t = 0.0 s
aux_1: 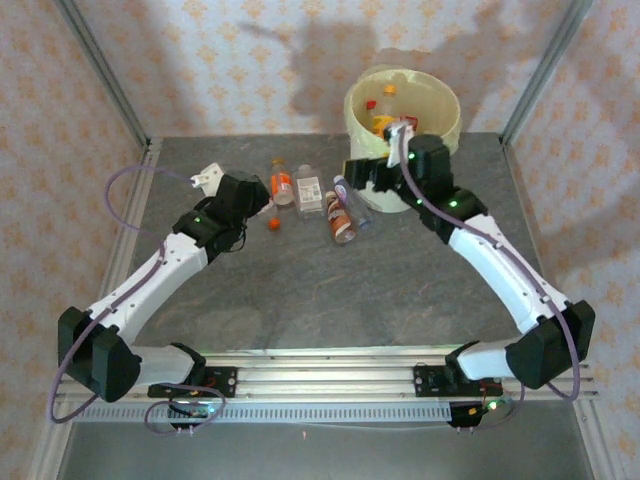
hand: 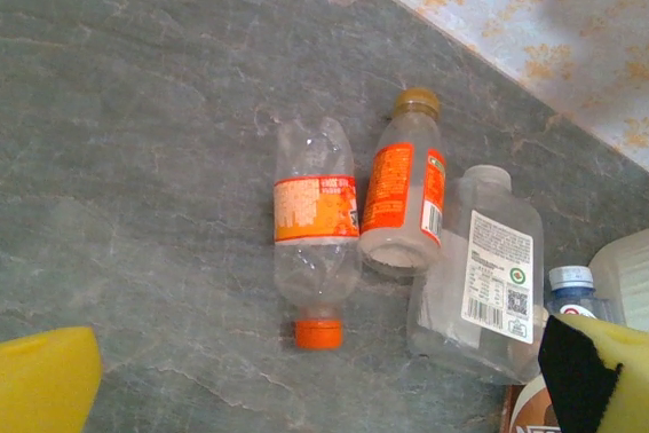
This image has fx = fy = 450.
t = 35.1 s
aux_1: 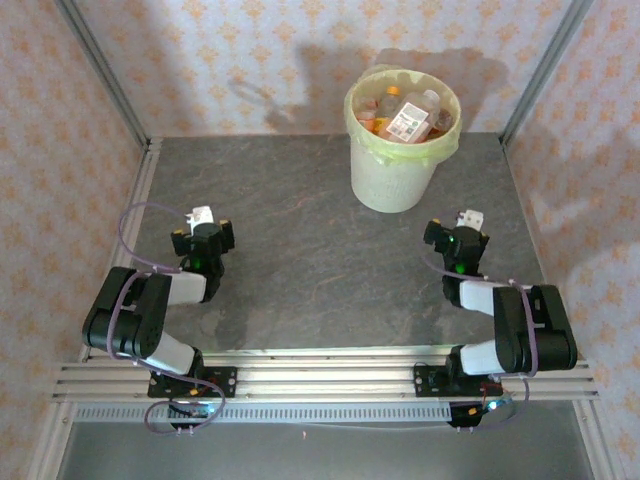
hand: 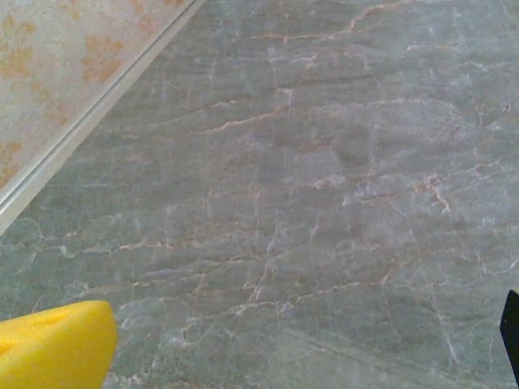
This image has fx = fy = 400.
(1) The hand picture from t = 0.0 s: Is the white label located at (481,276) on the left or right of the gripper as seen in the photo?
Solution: The white label located at (481,276)? right.
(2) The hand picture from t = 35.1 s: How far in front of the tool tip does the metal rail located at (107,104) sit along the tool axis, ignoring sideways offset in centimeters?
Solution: About 20.5 centimeters, forward only.
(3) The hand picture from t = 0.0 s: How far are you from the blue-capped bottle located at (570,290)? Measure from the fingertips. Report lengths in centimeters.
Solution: The gap is 34.8 centimeters.
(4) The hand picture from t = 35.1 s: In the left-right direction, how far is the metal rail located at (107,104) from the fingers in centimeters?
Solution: 14.6 centimeters to the left or so.
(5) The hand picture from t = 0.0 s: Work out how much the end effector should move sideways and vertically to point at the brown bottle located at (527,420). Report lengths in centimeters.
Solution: Just 14.3 centimeters to the right and 21.2 centimeters down.
